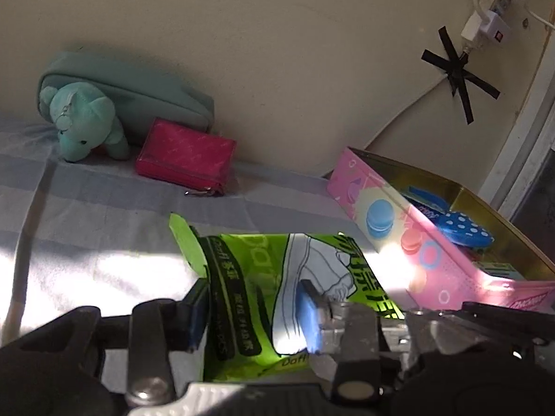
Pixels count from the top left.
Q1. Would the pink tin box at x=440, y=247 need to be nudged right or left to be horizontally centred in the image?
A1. Left

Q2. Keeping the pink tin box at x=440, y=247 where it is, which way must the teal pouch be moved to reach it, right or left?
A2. Right

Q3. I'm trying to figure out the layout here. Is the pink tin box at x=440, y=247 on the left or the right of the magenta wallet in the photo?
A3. Right

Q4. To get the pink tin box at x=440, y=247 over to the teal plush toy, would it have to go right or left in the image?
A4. Left

